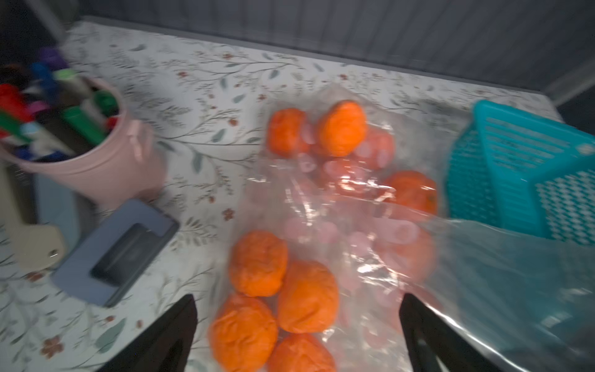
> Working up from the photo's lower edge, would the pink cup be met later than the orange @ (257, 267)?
Yes.
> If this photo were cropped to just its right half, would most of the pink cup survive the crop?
No.
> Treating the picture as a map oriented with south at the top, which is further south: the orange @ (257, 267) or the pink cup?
The pink cup.
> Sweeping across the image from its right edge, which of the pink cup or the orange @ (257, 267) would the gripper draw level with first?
The orange.
